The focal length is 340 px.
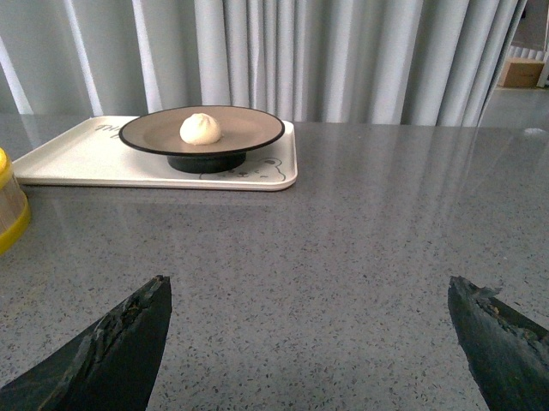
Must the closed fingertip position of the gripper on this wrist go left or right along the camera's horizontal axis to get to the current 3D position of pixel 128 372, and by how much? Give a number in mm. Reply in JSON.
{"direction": "left", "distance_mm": 41}

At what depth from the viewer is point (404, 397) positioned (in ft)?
0.66

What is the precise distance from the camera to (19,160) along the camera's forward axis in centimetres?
47.2

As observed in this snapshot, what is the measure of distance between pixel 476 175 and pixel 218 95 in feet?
1.58

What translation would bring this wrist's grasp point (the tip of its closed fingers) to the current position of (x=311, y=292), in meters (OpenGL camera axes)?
(0.022, -0.044, -0.176)

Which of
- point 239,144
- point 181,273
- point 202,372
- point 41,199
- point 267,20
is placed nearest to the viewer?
point 202,372

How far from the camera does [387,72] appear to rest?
665mm

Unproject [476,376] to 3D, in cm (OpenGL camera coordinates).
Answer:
(5.2, -4.3, -8.8)

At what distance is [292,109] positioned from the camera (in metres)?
0.70

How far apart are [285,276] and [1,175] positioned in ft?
0.93

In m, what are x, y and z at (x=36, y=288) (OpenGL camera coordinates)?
(-0.194, -0.064, -0.276)

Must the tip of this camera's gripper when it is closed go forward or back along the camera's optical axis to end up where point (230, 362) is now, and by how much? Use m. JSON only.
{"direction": "forward", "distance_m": 0.119}

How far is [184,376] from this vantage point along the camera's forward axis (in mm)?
211

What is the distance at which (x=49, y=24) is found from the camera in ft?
2.16

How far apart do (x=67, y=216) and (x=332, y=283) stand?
0.970 feet

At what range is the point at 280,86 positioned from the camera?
671 millimetres

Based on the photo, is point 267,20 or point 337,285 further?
point 267,20

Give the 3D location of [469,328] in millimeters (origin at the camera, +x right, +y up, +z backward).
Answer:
(51, -31, -90)

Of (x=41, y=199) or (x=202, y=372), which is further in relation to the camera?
(x=41, y=199)

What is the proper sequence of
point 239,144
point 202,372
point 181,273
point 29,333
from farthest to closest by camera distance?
point 239,144
point 181,273
point 29,333
point 202,372

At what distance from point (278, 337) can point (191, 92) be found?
61.4 centimetres

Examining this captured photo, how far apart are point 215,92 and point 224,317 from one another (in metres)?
0.53

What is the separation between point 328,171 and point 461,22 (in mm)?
387

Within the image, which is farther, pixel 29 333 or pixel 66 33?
pixel 66 33

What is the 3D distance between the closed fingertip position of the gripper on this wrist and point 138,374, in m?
0.05

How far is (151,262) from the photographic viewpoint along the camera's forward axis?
30.6 centimetres

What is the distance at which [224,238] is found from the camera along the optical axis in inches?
13.40
